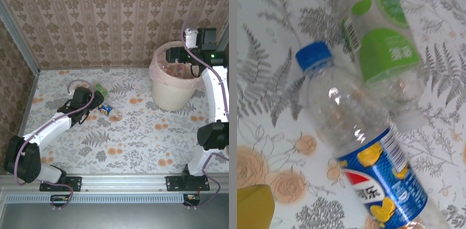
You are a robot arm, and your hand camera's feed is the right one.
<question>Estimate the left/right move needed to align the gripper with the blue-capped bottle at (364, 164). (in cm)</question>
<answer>Left 1.8 centimetres.</answer>
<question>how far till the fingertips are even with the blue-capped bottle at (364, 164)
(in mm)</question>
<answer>81 millimetres.</answer>
